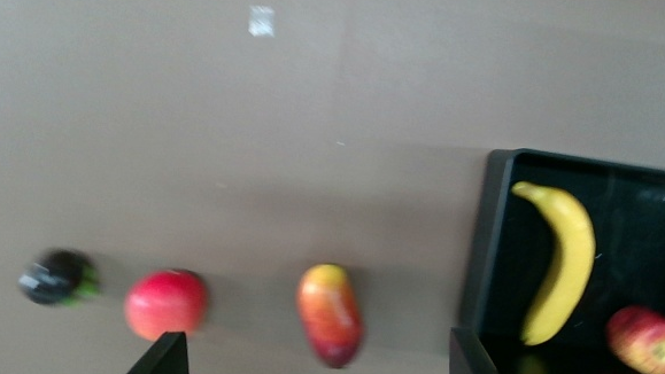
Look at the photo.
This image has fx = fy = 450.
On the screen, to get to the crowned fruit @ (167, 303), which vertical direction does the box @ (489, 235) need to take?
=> down
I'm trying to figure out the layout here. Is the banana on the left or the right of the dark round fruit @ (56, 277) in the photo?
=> right
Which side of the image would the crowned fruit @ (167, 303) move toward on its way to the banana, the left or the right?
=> right
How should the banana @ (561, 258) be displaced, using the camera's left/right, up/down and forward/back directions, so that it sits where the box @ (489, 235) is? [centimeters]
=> left by 10.0 cm, up by 3.5 cm, back by 6.2 cm
